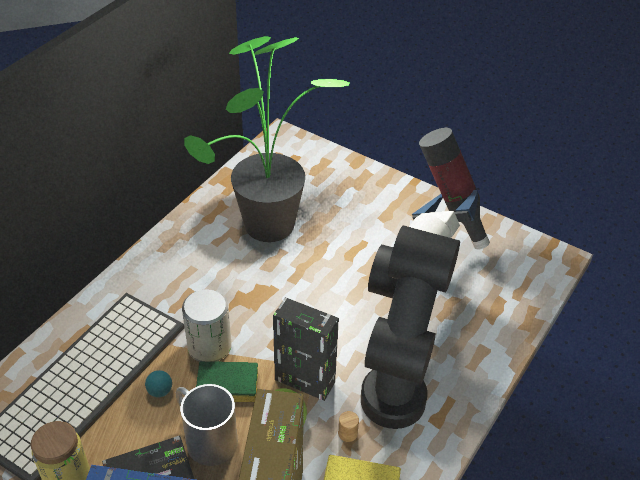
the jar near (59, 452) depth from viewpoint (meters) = 1.2
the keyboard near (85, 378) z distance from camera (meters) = 1.4
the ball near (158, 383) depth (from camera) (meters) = 1.4
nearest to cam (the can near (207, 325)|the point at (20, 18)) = can near (207, 325)
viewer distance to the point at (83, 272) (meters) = 1.7
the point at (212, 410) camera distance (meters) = 1.3
